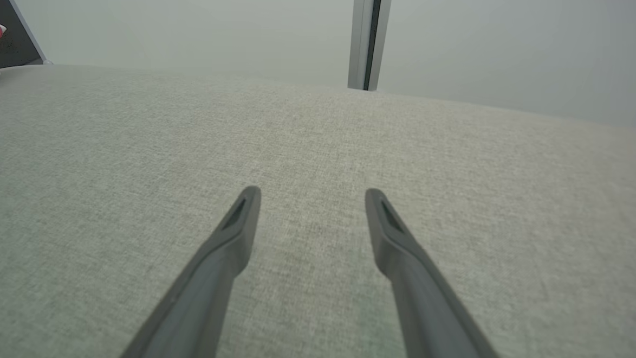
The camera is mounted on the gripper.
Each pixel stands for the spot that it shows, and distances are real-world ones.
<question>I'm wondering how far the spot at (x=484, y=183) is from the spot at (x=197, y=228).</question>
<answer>169 mm.</answer>
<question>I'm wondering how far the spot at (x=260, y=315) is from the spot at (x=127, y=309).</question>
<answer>54 mm.</answer>
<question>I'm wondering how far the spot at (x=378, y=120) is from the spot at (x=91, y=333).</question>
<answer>222 mm.</answer>
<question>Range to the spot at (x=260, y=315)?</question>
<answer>102 mm.</answer>
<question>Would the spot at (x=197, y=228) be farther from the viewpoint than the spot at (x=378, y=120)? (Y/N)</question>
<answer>N.</answer>
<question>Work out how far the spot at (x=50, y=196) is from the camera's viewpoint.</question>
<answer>149 mm.</answer>
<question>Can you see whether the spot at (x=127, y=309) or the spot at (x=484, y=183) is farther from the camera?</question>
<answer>The spot at (x=484, y=183).</answer>
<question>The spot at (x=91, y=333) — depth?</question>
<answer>95 mm.</answer>
